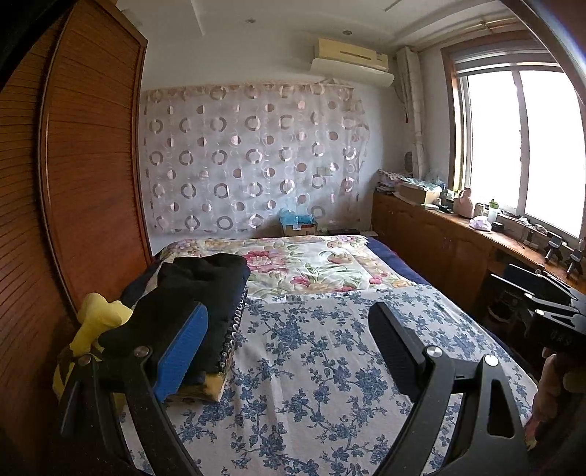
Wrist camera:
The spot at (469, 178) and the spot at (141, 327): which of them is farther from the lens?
The more distant is the spot at (469, 178).
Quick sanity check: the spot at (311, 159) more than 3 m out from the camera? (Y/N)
N.
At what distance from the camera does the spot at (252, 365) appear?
0.31 m or so.
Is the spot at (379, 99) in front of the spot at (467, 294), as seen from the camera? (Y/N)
N.
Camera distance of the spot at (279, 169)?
I'd estimate 2.01 m.
